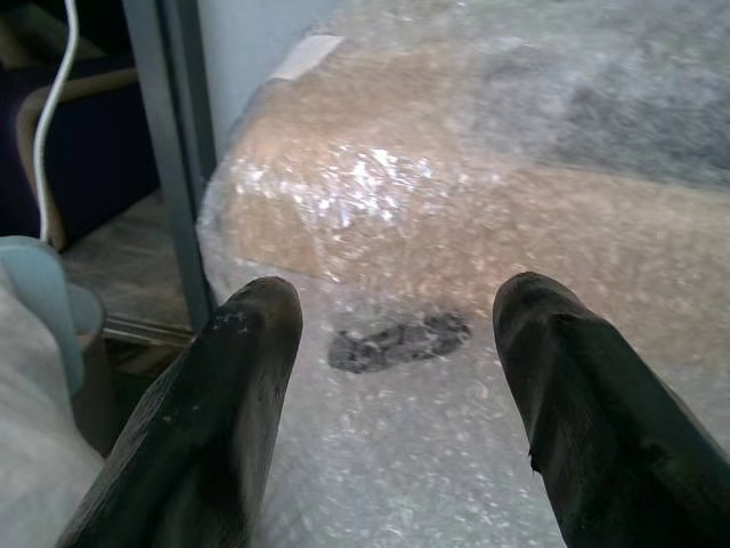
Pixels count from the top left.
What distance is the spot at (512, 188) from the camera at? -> Approximately 0.160 m
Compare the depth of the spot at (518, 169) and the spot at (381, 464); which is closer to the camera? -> The spot at (518, 169)
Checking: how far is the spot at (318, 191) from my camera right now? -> Approximately 0.180 m
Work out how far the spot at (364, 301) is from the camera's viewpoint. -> Approximately 0.188 m
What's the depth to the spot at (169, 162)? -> Approximately 0.752 m
